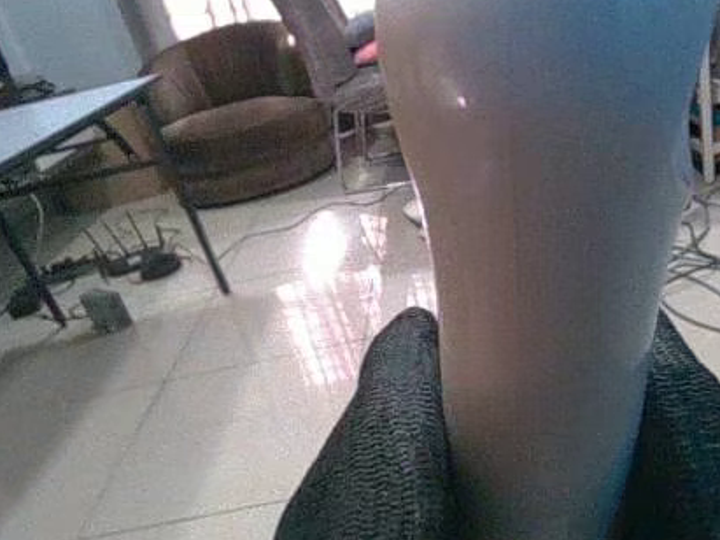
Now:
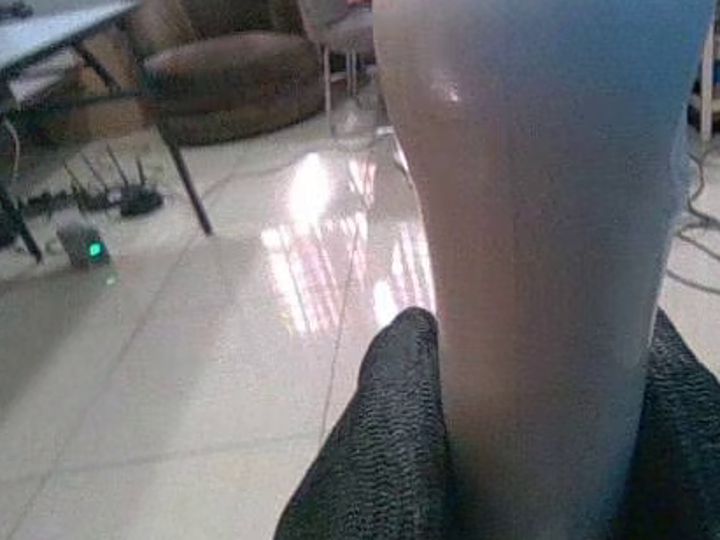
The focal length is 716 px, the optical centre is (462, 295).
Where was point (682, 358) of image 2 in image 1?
on the gripper
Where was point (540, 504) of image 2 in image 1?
on the gripper
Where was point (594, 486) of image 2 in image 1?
on the gripper
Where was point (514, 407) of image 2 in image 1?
on the gripper
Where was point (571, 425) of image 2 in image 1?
on the gripper
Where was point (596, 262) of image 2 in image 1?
on the gripper
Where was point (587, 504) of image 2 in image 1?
on the gripper
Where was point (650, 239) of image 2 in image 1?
on the gripper
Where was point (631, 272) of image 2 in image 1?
on the gripper
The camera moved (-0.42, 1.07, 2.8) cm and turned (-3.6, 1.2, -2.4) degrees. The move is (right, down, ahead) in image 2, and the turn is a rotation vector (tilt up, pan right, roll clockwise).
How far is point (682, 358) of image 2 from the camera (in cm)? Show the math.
In image 1: it moves with the camera, so can't triangulate
Estimated depth ≈ 8.0 cm
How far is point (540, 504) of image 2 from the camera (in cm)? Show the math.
In image 1: it moves with the camera, so can't triangulate
Estimated depth ≈ 6.7 cm
